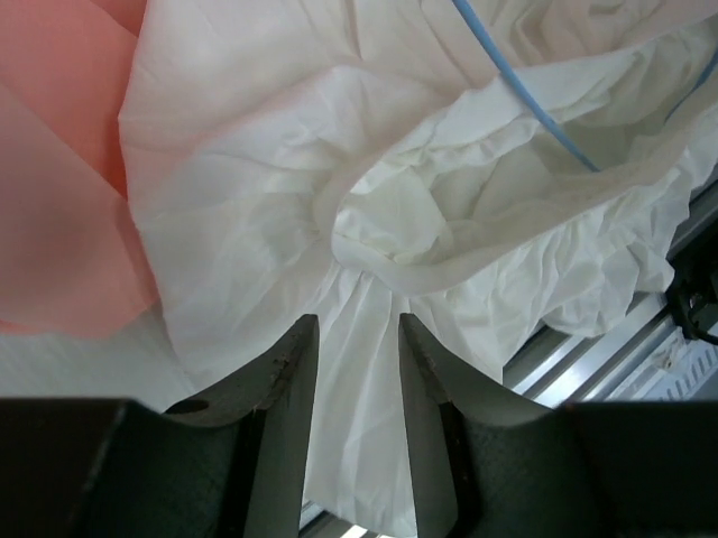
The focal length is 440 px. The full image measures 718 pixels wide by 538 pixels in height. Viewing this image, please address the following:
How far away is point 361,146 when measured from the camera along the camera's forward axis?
7.94 inches

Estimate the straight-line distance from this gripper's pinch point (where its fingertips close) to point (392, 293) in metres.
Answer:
0.083

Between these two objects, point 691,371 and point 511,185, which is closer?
point 511,185

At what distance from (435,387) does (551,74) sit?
0.552 ft

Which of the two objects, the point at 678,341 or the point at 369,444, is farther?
the point at 678,341

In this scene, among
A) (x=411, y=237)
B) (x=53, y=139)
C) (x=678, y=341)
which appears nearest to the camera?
(x=53, y=139)

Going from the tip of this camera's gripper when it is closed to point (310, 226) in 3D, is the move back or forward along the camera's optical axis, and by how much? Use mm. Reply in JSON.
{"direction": "forward", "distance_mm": 65}

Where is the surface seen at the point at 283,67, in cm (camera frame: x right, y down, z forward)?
(-3.6, -9.3, 19.5)

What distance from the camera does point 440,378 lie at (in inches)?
3.55

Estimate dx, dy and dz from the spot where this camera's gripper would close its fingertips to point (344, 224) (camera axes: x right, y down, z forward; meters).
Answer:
(-0.007, -0.041, 0.057)

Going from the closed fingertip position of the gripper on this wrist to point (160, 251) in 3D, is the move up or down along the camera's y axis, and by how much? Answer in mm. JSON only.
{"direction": "up", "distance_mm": 28}

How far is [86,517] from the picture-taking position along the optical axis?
0.105 feet

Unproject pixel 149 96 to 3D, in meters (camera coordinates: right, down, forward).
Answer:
(-0.090, -0.074, 0.180)

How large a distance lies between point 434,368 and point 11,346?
0.183 meters

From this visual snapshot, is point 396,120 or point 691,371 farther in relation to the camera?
point 691,371

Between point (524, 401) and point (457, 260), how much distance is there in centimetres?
15.2

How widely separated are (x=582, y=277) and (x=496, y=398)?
226mm

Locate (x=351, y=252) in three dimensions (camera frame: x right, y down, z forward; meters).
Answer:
(-0.006, -0.010, 0.208)

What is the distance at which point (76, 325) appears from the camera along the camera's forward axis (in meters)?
0.186

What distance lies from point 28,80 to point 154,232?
0.227 ft

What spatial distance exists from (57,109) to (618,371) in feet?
1.261

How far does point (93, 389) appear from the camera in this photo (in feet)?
0.633

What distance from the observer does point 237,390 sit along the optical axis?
0.083m

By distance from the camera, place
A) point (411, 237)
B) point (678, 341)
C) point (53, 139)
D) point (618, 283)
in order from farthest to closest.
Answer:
point (678, 341)
point (618, 283)
point (411, 237)
point (53, 139)

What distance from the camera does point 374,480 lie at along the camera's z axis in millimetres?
247

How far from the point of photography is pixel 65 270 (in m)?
0.182

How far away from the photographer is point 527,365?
30.0cm
